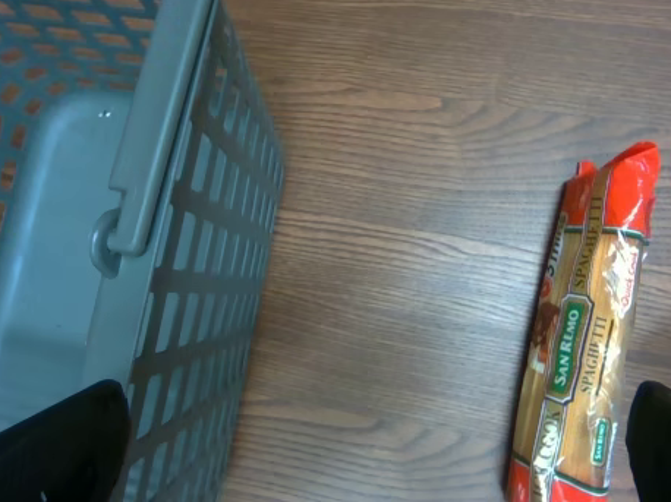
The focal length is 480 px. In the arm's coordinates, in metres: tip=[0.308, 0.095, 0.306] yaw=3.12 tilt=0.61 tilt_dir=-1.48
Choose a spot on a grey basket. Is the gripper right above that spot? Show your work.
Grey basket: pixel (93, 166)
Where the gripper would land: (396, 335)
Gap right in the picture ≈ -0.285 m
Gap up in the picture ≈ 0.151 m
Picture right, in the arm's axes = (cos(yaw), sin(yaw)) = (cos(3.12), sin(3.12)) = (-1.000, 0.022)
Picture up, in the arm's axes = (-sin(yaw), cos(yaw)) = (-0.022, -1.000)
Move = gap right × picture right + gap up × picture up = -0.285 × (-1.000, 0.022) + 0.151 × (-0.022, -1.000) = (0.282, -0.157) m
New position = tip + move = (0.308, 0.095) + (0.282, -0.157) = (0.590, -0.062) m
Distance to move = √(0.282² + (-0.157)²) = 0.323 m
Lined up (within 0.02 m)? 0.323 ≥ 0.02, so no
